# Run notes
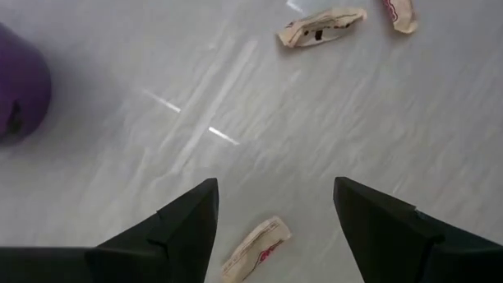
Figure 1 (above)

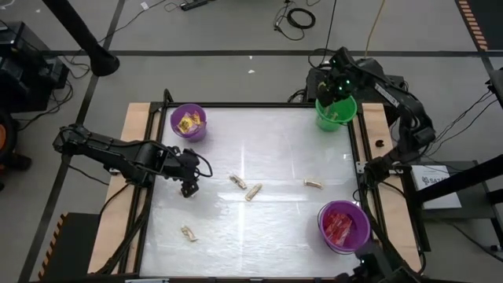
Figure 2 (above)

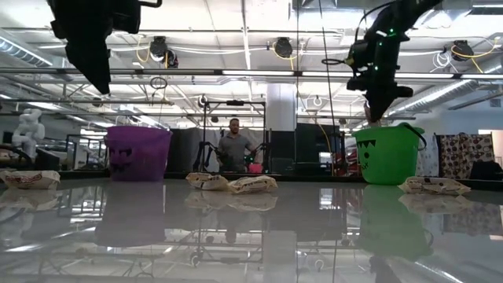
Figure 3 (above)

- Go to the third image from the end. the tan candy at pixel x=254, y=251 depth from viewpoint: 227 millimetres
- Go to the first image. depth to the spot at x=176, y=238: 67 millimetres
